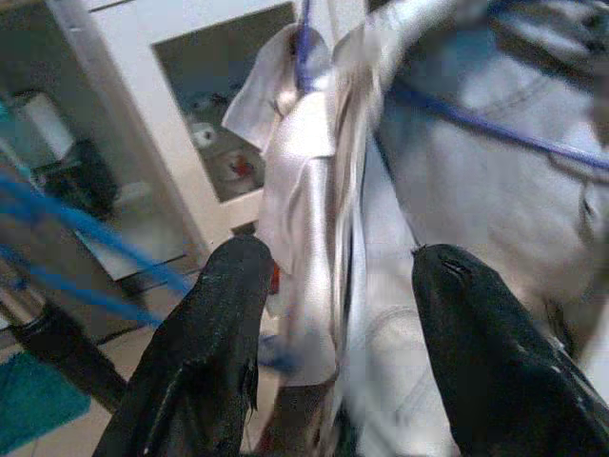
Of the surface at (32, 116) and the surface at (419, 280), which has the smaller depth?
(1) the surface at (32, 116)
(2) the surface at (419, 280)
(2)
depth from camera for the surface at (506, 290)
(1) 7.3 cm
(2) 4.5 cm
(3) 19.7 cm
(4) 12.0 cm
(1)
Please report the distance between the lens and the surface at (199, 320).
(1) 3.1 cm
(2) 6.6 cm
(2)
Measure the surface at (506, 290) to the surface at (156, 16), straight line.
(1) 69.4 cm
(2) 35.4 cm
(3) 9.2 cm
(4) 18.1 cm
(1)
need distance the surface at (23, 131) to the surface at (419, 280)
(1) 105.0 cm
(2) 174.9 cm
(1)
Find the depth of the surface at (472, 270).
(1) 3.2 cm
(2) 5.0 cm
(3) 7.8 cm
(3)
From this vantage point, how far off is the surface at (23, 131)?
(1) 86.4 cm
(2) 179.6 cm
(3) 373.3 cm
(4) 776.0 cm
(1)
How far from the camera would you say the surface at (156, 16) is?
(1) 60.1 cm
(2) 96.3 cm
(1)
